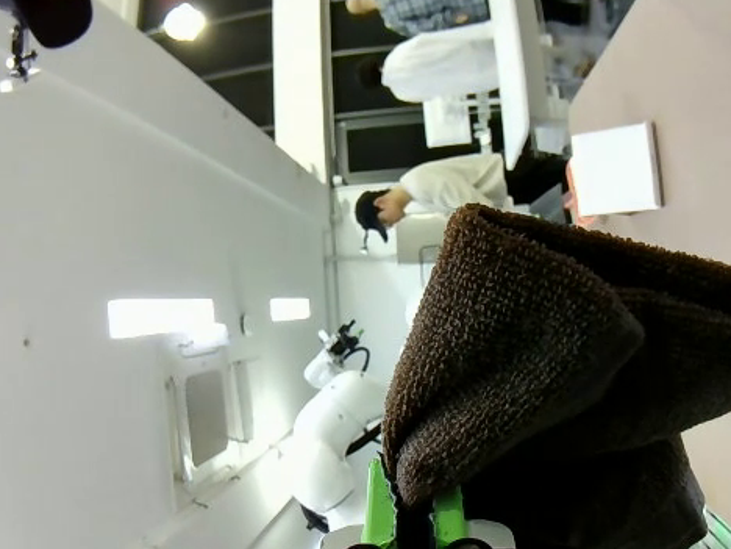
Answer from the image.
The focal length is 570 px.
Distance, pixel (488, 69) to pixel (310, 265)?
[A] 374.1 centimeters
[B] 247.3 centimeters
B
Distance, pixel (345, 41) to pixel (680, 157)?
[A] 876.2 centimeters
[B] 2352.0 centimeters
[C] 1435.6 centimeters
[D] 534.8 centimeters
D
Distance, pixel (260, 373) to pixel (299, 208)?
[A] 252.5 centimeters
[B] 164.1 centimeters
B
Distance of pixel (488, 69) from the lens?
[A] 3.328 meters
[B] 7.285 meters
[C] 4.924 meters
A
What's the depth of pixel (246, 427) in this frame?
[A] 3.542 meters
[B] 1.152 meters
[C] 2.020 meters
A
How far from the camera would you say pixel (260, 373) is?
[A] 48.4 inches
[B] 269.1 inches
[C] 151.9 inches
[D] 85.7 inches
C
